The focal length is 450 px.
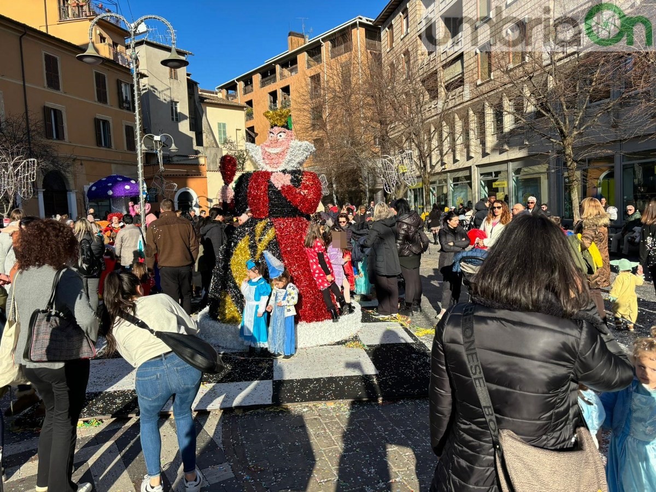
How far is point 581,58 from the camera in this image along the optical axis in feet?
38.7

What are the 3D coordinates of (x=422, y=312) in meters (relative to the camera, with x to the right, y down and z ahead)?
(1.54, 1.09, 7.25)

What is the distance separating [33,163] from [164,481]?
16.3 m

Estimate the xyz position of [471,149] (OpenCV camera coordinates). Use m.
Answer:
(7.10, -4.77, 22.12)

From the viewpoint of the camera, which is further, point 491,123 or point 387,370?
point 491,123

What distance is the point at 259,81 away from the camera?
45.6m

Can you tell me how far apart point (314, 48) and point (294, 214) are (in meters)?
37.0

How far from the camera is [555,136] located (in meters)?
15.4

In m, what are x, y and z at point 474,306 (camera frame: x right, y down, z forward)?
(0.54, 0.22, 1.65)

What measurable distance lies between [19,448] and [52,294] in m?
1.64

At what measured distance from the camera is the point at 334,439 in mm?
3410

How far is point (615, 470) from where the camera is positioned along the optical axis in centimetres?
212

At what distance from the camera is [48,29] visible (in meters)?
27.2

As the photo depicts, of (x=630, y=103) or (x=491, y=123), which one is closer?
(x=630, y=103)

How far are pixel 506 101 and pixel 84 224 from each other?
43.6ft

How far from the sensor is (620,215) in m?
14.6

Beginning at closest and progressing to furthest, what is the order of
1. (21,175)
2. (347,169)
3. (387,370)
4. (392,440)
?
(392,440)
(387,370)
(21,175)
(347,169)

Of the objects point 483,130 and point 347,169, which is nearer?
point 483,130

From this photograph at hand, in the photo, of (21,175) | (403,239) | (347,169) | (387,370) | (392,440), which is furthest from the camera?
(347,169)

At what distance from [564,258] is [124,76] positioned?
3185 cm

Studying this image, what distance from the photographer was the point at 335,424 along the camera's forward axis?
364 cm

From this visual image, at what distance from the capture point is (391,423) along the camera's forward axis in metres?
3.62

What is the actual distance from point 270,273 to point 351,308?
1679 mm
